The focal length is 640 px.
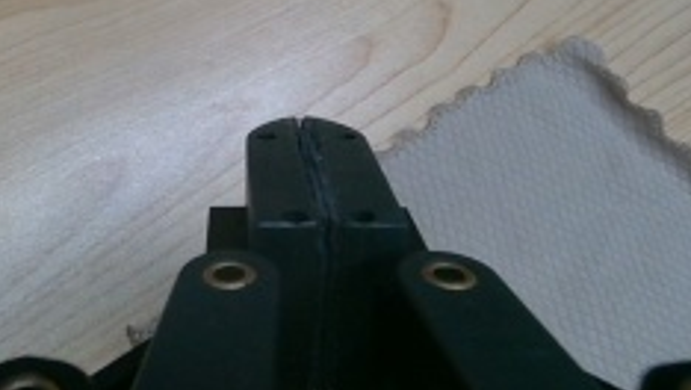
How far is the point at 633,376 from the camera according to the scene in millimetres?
180

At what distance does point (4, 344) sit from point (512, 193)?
13.6cm

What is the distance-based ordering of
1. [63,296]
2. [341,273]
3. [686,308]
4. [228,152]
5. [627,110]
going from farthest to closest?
[627,110] → [686,308] → [228,152] → [63,296] → [341,273]

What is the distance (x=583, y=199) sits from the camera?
0.198 m

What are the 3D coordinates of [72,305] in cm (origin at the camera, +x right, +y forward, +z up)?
(-6.0, 13.6, -2.5)

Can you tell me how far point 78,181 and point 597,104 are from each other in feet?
0.524

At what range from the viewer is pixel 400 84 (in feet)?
0.626

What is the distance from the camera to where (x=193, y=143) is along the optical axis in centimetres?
16.0

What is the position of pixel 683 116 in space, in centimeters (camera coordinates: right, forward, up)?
(10.8, 22.6, 2.6)

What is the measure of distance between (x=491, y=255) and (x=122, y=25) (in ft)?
0.383

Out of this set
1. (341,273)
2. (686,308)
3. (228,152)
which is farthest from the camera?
(686,308)

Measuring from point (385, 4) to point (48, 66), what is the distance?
0.104m

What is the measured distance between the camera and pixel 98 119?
0.153m

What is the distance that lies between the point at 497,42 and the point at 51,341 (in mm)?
157

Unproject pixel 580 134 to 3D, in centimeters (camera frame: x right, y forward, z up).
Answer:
(7.0, 20.8, 1.9)

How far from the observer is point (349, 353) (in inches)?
3.42

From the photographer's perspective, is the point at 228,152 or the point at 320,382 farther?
the point at 228,152

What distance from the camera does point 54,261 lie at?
13.7 centimetres

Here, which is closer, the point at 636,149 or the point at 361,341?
the point at 361,341

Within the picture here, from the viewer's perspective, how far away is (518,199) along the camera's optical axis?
0.190 meters

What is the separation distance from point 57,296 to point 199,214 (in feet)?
0.125

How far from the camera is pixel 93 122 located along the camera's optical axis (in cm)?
15.2

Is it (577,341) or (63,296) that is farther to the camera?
(577,341)
